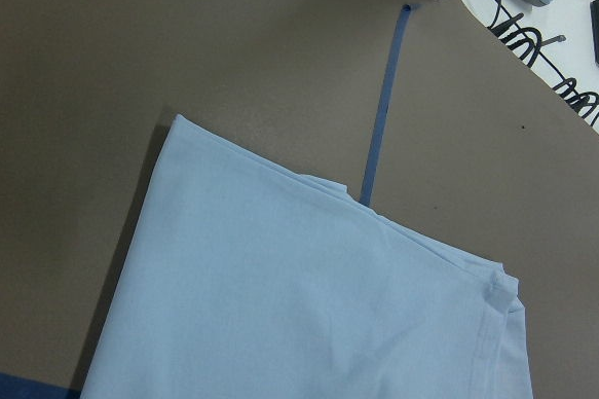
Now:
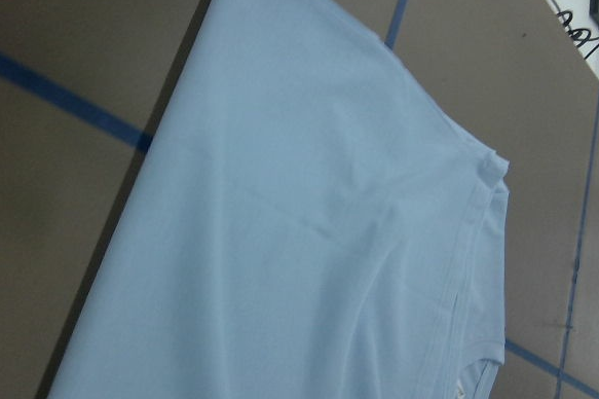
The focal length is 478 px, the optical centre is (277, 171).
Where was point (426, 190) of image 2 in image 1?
[426, 344]
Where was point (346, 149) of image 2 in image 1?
[322, 327]
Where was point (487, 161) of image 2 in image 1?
[493, 284]
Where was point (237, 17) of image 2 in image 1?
[174, 217]
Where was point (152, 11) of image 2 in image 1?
[67, 242]
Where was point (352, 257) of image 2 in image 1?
out of view
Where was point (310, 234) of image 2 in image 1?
out of view
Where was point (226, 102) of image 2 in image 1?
[166, 320]
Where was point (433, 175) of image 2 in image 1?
[431, 324]
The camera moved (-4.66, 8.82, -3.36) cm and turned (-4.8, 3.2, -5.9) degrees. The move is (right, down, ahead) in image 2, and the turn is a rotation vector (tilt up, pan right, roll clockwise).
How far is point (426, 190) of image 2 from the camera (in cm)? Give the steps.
Match in image 1: (426, 344)
Lens distortion: small
Without the rotation = (426, 344) rotated by (4.8, -3.2, 5.9) degrees = (378, 310)
Shift in y = 310 − 190 = 120 px
Pixels from centre = 310 − 171 = 139 px
Depth = (focal length × move down − pixels from centre × move ahead) ÷ shift = (478 × 8.82 − 139 × (-3.36)) ÷ 120 = (4215.96 − (-467.04)) ÷ 120 = 4683 ÷ 120 = 39.0 cm
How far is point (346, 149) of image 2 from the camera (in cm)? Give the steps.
Match in image 1: (322, 327)
Lens distortion: small
Without the rotation = (322, 327) rotated by (4.8, -3.2, 5.9) degrees = (281, 286)
Shift in y = 286 − 149 = 137 px
Pixels from centre = 286 − 171 = 115 px
Depth = (focal length × move down − pixels from centre × move ahead) ÷ shift = (478 × 8.82 − 115 × (-3.36)) ÷ 137 = (4215.96 − (-386.4)) ÷ 137 = 4602.36 ÷ 137 = 33.6 cm
